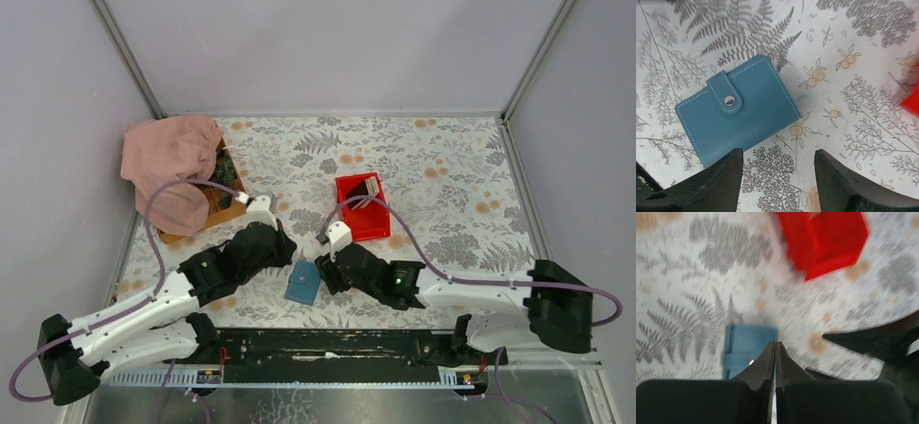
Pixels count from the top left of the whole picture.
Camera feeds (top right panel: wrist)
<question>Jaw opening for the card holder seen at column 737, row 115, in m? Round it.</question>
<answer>~0.10m</answer>
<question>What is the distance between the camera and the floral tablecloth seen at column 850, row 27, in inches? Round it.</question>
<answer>~9in</answer>
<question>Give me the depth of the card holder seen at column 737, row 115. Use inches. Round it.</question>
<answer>~9in</answer>
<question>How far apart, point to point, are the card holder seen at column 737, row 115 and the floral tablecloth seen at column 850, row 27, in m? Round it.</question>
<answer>~0.15m</answer>
